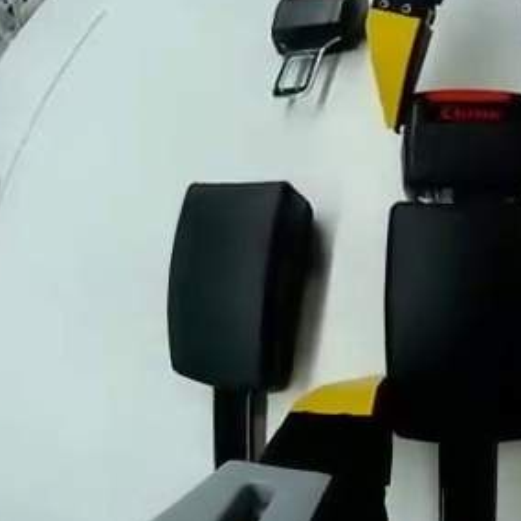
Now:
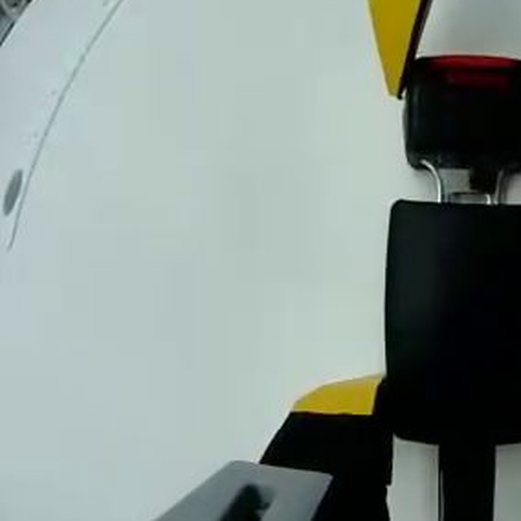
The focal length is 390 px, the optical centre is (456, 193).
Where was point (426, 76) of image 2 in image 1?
moved
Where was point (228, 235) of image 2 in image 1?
[125, 203]
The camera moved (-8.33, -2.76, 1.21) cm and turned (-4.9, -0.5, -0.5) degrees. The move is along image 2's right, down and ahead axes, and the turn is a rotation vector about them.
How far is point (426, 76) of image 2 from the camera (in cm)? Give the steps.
Match in image 1: it moved, so can't triangulate
Estimated depth ≈ 14.6 cm
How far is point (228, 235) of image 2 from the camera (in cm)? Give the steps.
Match in image 1: (125, 203)
Lens distortion: too large to triangulate
Estimated depth ≈ 14.7 cm
